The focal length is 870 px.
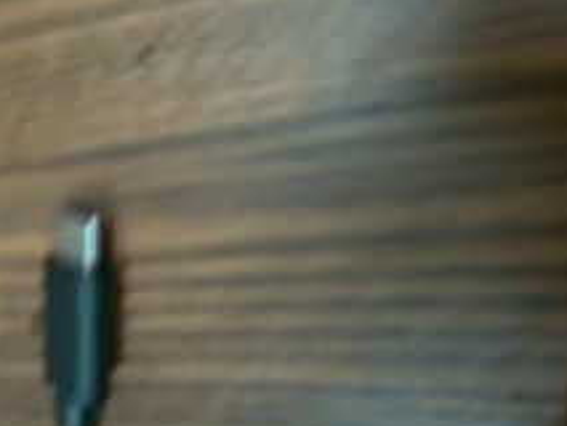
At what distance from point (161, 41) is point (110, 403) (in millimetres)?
56

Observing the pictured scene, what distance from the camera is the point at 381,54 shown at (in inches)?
4.34

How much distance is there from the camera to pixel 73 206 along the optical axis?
0.126 m

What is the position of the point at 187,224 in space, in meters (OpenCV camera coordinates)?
(-0.014, 0.002, 0.122)

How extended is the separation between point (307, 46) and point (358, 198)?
0.066 feet

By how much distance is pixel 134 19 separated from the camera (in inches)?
4.60

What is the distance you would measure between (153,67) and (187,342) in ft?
0.130

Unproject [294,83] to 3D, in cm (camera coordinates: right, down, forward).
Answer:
(0.1, -1.6, 11.4)

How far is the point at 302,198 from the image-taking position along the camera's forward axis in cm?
11.7

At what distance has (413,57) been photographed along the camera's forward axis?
10.9 cm

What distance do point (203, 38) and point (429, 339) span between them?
4.9cm

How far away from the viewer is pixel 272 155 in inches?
4.58

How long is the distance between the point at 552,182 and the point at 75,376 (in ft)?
0.233

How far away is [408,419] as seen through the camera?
11.9 cm

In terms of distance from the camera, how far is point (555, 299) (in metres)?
0.111

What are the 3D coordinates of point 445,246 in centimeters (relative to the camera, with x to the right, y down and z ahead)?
(1.9, 0.4, 11.3)

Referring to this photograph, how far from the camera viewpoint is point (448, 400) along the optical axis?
11.7cm
